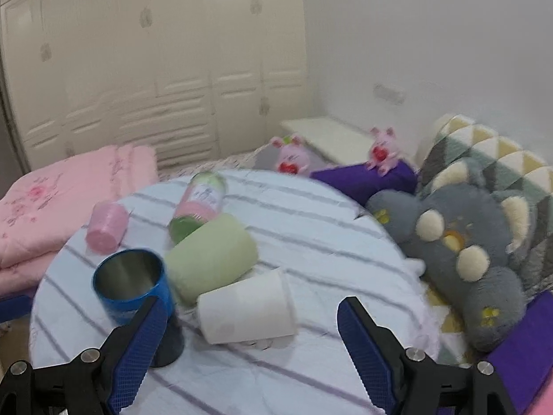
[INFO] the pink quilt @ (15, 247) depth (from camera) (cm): 70
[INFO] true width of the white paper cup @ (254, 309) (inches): 2
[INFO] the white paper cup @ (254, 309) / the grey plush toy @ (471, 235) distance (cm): 65
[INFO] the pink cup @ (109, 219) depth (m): 0.38
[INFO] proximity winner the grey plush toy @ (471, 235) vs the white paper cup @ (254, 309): white paper cup
